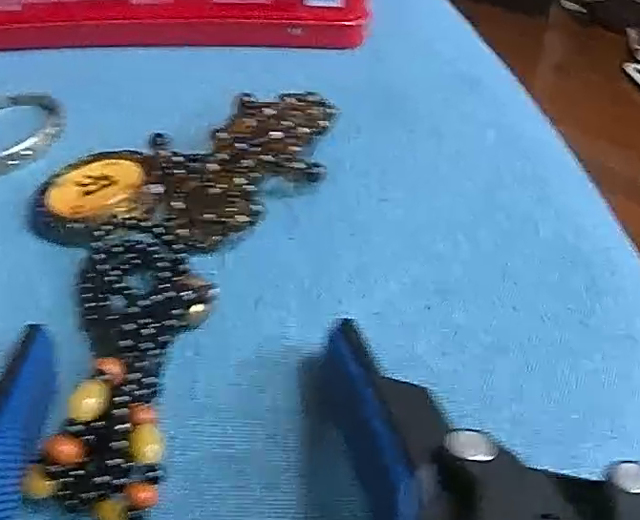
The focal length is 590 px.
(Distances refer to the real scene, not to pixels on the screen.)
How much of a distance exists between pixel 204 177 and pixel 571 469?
120mm

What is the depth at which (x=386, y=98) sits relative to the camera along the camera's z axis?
0.217m

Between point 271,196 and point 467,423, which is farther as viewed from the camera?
point 271,196

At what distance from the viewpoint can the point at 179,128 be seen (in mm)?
190

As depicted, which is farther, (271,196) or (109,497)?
(271,196)

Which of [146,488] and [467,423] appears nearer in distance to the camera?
[146,488]

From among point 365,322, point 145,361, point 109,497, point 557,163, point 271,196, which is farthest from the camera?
point 557,163

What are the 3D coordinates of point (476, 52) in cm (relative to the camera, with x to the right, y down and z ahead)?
(7.8, -9.5, 26.1)

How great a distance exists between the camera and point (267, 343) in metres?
0.131

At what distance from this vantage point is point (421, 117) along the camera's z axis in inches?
8.27

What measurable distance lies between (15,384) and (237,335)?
0.055 meters

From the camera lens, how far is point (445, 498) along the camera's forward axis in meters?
0.075

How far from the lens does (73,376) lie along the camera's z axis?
0.384 ft

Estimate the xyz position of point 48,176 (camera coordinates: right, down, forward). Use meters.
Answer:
(-0.083, -0.025, 0.165)

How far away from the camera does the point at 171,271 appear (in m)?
0.137

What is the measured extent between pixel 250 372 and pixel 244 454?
20mm

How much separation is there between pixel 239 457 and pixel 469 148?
0.441 feet

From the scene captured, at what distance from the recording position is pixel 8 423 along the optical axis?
0.261 ft

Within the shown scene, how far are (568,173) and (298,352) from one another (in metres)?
0.124

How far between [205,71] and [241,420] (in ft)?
0.503

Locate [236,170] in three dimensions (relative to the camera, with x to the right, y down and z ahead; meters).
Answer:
(-0.023, -0.025, 0.161)

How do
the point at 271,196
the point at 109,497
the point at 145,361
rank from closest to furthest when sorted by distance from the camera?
the point at 109,497
the point at 145,361
the point at 271,196

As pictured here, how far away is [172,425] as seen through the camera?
11.3 centimetres
